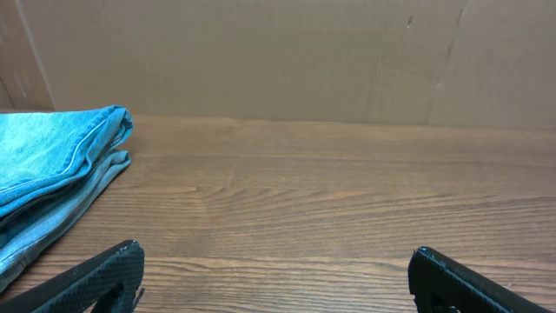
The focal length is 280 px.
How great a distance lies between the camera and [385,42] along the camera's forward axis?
0.554 meters

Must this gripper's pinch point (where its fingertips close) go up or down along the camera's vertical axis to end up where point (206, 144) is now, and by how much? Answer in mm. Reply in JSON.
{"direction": "up", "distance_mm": 56}

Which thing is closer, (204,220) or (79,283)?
(79,283)

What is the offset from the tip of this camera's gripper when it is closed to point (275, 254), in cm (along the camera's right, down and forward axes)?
(-0.3, 7.0, 20.8)

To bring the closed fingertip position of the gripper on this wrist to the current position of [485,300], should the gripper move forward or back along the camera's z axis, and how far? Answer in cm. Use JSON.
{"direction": "back", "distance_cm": 3.3}

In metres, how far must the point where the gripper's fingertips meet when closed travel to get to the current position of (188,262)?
0.225

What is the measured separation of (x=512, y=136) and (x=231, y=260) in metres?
0.668

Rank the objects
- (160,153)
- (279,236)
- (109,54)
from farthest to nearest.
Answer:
1. (109,54)
2. (160,153)
3. (279,236)

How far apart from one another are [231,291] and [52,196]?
0.203 metres

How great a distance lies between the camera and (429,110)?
0.631 metres

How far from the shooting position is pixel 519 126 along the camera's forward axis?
2.161 feet

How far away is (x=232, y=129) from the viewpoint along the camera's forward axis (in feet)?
1.861

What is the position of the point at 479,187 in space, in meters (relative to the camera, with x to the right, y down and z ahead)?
(0.311, 0.047, 0.437)

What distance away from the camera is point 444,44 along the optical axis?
22.13 inches

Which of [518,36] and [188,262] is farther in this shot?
[518,36]

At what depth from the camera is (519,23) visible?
0.548 meters

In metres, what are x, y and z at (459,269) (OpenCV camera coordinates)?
(0.047, 0.030, 0.074)

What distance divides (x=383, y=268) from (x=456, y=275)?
24.7cm

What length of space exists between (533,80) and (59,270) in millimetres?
878

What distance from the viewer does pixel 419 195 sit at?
1.345 feet

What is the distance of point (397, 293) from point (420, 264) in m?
0.217

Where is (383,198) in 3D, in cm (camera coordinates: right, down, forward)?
(14.7, 5.8, 39.9)

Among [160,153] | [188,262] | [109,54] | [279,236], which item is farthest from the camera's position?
[109,54]

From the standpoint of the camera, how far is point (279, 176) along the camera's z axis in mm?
432

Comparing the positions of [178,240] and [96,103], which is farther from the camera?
[96,103]

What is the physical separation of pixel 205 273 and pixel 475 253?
0.985 feet

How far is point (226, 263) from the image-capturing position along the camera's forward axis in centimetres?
29.0
